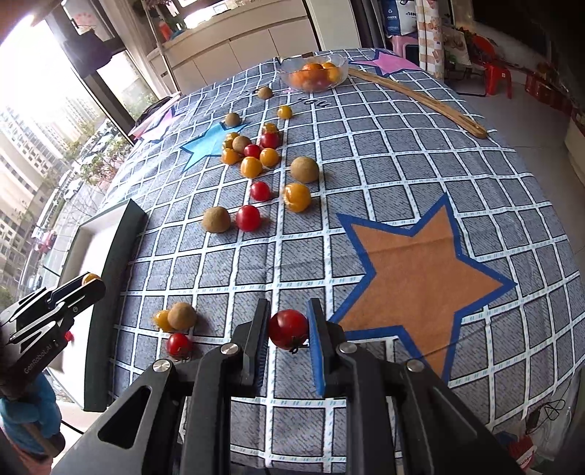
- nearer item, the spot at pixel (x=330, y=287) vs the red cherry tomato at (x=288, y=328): The red cherry tomato at (x=288, y=328)
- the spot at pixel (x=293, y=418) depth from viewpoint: 4.6 inches
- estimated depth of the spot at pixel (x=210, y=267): 7.8 inches
